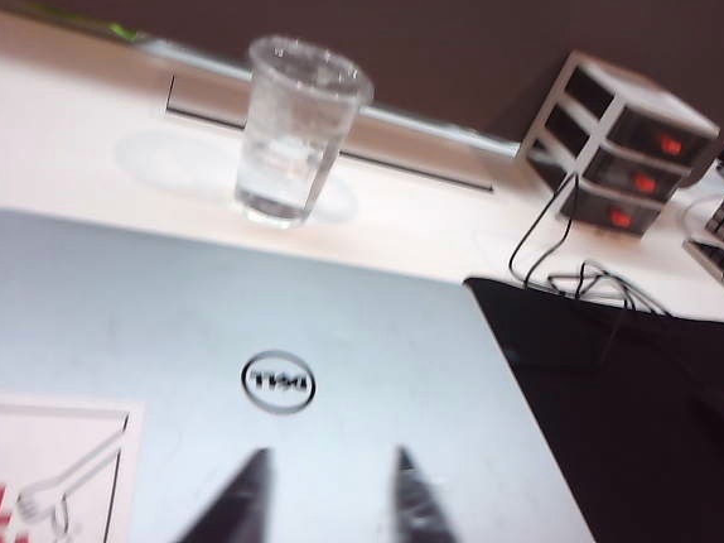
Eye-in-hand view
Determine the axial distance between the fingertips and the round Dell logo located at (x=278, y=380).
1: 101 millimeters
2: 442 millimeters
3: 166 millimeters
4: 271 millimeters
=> 3
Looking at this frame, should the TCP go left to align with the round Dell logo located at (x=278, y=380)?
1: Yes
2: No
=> 1
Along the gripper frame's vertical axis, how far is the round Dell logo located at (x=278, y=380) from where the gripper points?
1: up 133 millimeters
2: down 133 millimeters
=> 2
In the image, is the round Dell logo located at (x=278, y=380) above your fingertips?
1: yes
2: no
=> 1
